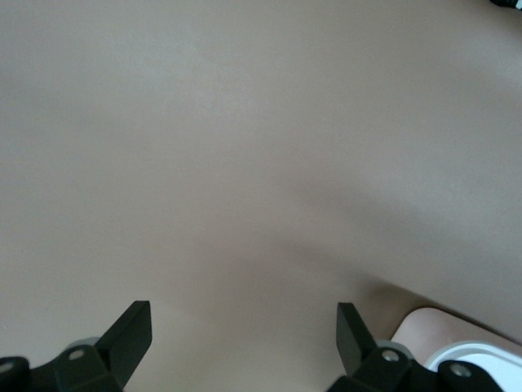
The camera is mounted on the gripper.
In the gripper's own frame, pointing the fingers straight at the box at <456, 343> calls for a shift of 0.27 meters to the right and 0.15 meters down.
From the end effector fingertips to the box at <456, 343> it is 0.39 meters.
